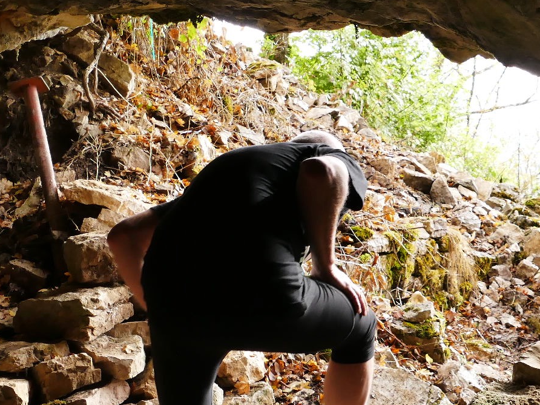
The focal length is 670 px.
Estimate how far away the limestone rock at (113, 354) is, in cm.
344.3
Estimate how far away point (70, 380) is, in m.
3.23
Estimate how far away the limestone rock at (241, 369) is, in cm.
386.7
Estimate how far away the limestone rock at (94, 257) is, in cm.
359.0
